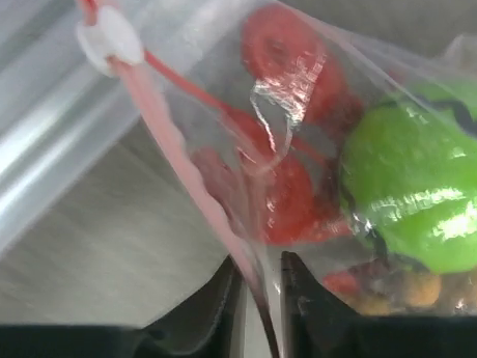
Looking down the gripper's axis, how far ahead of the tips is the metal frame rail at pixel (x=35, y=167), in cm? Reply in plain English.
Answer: The approach-axis offset between the TCP and the metal frame rail at pixel (x=35, y=167) is 6.4 cm.
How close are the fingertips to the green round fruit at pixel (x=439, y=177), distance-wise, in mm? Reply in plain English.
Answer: Measured from the fingertips, the green round fruit at pixel (x=439, y=177) is 85 mm away.
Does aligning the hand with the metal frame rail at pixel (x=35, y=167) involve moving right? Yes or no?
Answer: No
